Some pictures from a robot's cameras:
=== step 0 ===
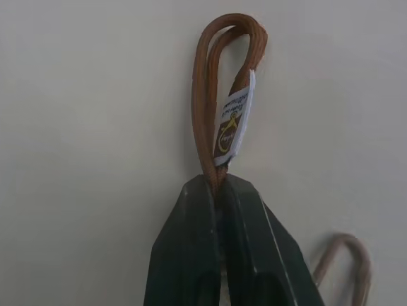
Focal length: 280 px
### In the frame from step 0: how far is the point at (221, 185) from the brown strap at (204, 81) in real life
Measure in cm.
about 4.2 cm

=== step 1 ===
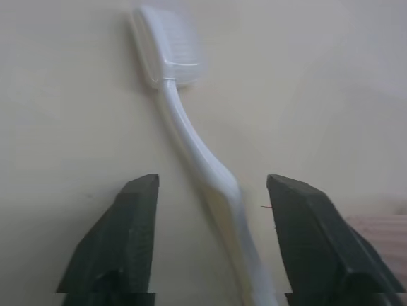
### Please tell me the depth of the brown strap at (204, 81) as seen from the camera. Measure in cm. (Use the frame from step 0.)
about 10.4 cm

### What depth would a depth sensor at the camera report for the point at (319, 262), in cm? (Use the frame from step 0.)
about 9.7 cm

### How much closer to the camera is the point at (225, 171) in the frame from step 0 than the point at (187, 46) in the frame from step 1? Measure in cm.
3.2 cm

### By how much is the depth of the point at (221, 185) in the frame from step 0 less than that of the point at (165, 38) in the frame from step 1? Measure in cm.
3.2 cm

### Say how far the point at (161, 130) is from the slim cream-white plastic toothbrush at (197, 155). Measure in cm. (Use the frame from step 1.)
about 1.8 cm

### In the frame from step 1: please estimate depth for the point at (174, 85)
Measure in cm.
about 11.5 cm

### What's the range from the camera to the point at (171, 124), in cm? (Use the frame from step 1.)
about 11.6 cm

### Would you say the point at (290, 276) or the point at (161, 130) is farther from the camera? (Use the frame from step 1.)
the point at (161, 130)

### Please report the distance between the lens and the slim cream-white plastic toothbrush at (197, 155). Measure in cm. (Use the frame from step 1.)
about 11.1 cm

